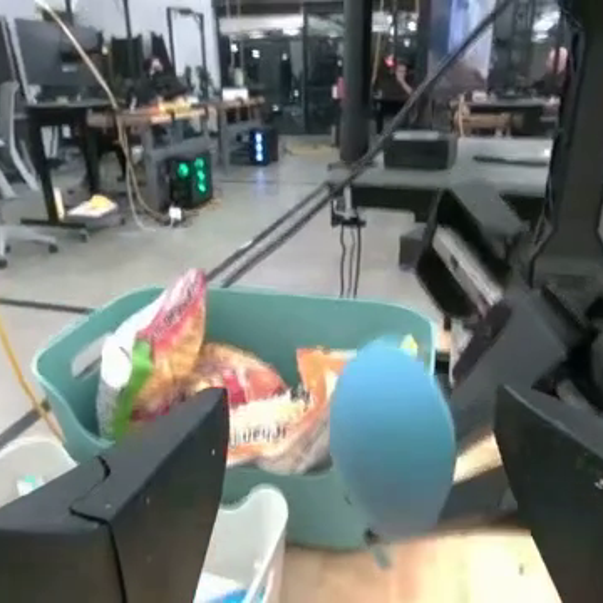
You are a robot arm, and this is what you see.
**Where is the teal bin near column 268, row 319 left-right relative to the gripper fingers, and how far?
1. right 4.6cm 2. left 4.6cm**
2. left 4.6cm

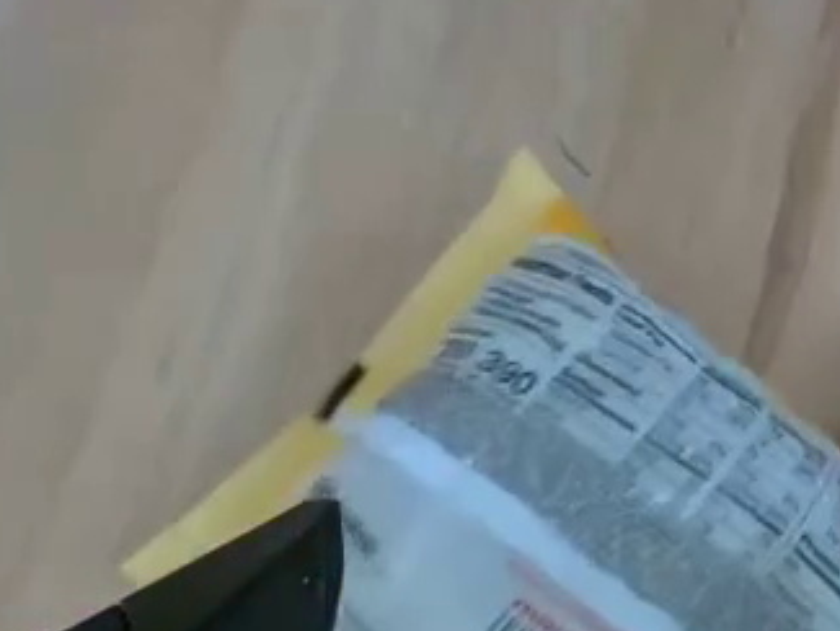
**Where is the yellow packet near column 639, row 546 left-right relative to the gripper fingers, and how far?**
right 1.1cm

